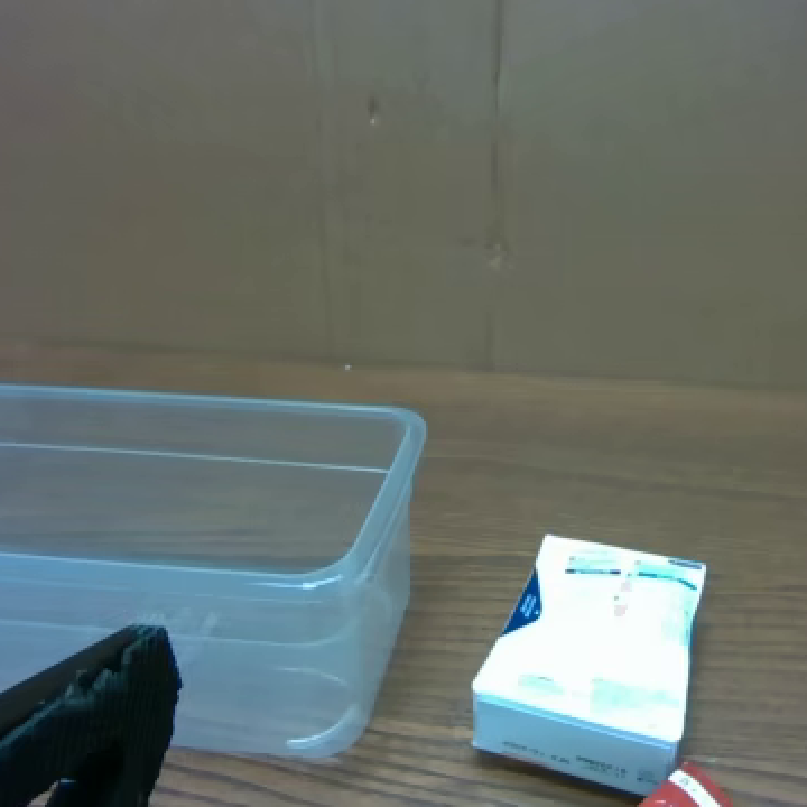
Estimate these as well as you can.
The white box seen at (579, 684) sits twenty centimetres from the gripper's fingertips.
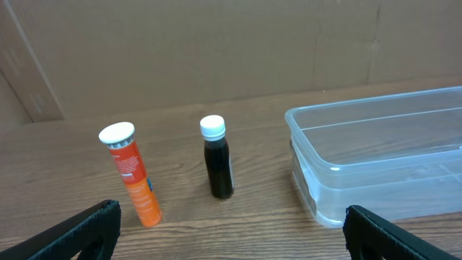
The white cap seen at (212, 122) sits nineteen centimetres from the gripper's fingertips.
